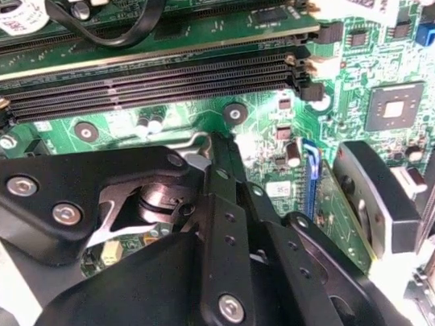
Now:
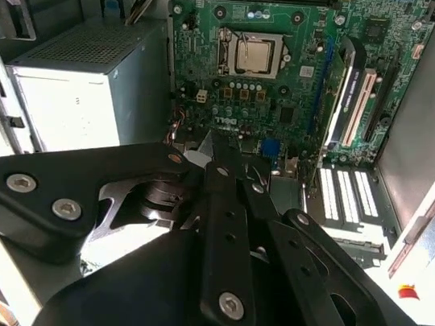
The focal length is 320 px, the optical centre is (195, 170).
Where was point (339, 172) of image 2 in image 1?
hidden
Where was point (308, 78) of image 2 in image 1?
[285, 197]
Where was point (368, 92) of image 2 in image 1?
hidden
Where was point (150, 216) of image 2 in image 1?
moved
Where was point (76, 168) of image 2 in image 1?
on the gripper
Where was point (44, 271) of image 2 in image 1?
on the gripper
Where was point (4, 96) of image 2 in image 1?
out of view
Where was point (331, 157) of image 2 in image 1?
hidden
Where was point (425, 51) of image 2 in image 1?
out of view
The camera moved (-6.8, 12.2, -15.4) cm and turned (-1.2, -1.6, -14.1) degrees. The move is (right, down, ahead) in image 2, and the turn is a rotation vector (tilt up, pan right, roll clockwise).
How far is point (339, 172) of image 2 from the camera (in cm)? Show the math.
Same point in image 1: hidden, so can't triangulate
Depth by eye: about 38.2 cm
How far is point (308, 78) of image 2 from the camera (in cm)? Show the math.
Same point in image 1: (285, 197)
Lens distortion: small
Corrected for the turn = (285, 197) rotated by (1.2, 1.6, 14.1) degrees = (286, 213)
Parallax in y = 213 - 78 = 135 px
Pixels from centre = 213 - 170 = 43 px
Depth = (focal length * move down - pixels from centre * move ahead) / parallax = (320 * 12.2 - 43 * (-15.4)) / 135 = (3904 - (-662.2)) / 135 = 4566.2 / 135 = 33.8 cm
